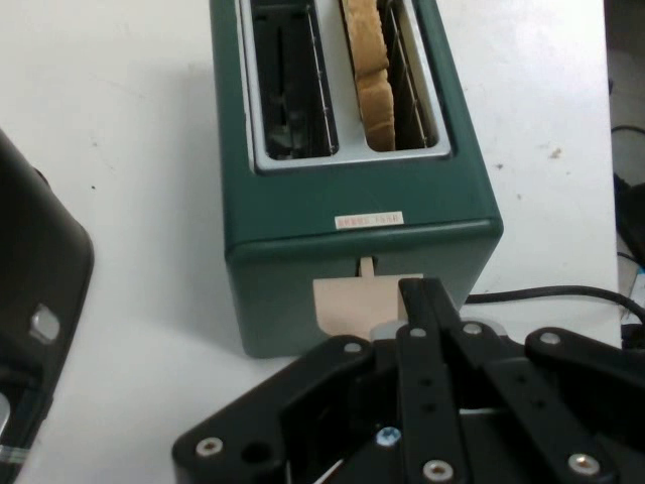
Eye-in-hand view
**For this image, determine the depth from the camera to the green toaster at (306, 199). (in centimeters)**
~27.1 centimeters

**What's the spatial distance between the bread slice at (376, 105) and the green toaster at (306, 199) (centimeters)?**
~5.8 centimeters

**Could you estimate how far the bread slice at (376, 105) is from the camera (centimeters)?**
~28.8 centimeters

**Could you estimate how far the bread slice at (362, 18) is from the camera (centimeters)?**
~26.6 centimeters

